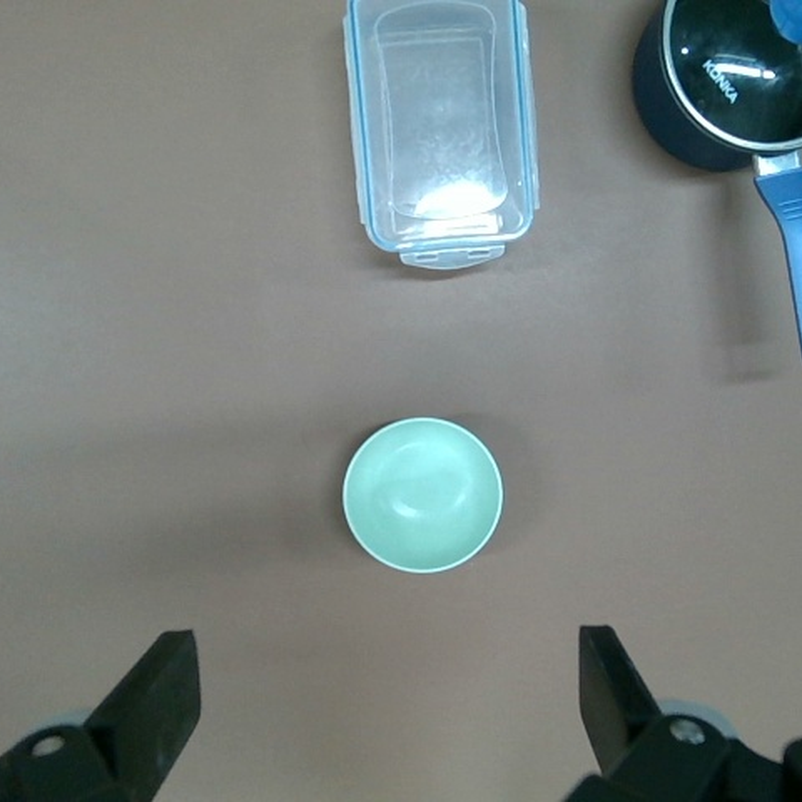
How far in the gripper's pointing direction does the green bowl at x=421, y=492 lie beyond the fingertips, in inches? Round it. 17
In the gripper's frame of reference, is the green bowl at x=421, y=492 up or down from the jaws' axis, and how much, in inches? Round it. down by 3
